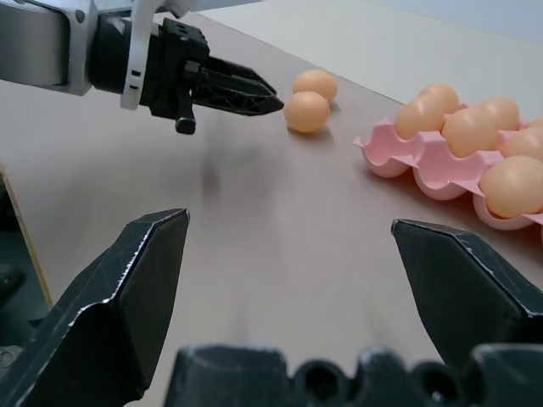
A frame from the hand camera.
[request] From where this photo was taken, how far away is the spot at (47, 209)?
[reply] roughly 0.243 m
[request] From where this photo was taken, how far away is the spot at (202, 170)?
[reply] roughly 0.285 m
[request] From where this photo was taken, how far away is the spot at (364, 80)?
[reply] roughly 0.433 m
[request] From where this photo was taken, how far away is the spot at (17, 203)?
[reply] roughly 0.246 m
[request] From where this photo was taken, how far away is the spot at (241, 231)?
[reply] roughly 0.233 m
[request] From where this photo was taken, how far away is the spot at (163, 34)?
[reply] roughly 0.216 m
